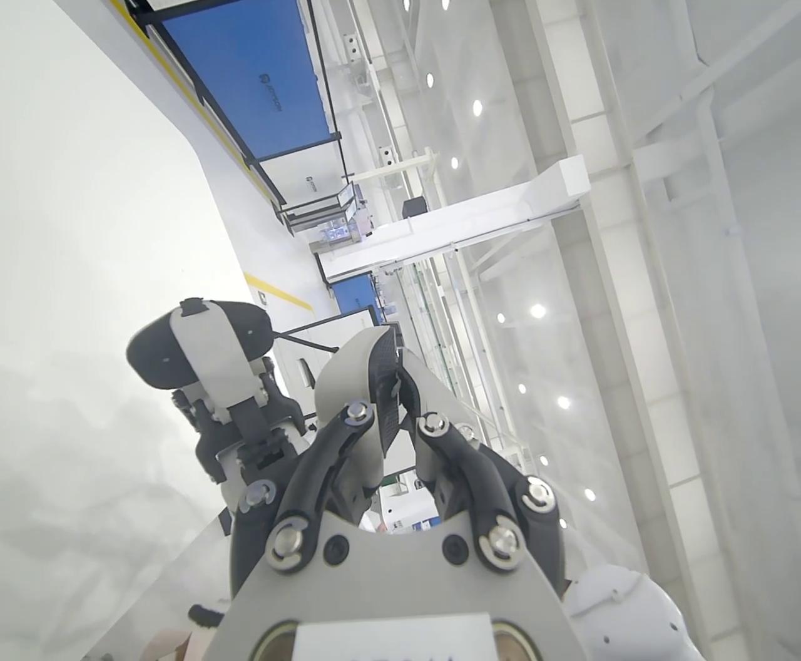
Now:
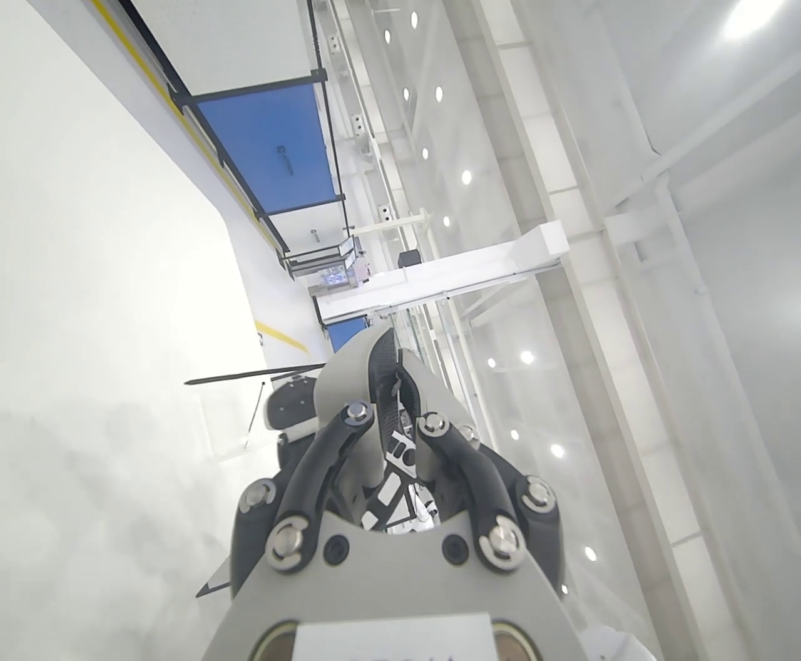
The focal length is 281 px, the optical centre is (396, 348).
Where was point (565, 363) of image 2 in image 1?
[577, 315]
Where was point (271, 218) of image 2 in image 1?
[263, 165]
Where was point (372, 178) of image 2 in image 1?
[371, 113]
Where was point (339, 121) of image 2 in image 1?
[330, 43]
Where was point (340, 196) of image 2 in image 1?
[335, 135]
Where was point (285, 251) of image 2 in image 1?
[281, 204]
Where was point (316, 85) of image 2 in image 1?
[301, 0]
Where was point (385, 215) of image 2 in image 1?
[387, 159]
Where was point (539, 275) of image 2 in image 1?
[555, 220]
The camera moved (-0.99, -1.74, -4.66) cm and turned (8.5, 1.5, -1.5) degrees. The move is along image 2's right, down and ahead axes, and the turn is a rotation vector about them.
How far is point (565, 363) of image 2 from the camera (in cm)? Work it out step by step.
Match in image 1: (577, 315)
Lens distortion: small
With the camera's turn undone = (577, 315) rotated by (-8.5, -1.5, 1.5) degrees = (566, 362)
Shift in x = 566 - 565 = 1 px, too small to triangulate
Estimated depth ≈ 346.5 cm
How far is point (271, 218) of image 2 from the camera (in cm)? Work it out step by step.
Match in image 1: (263, 165)
Lens distortion: small
With the camera's turn undone = (263, 165) rotated by (-8.5, -1.5, 1.5) degrees = (269, 215)
Shift in y = 215 - 218 = -3 px, too small to triangulate
Estimated depth ≈ 290.1 cm
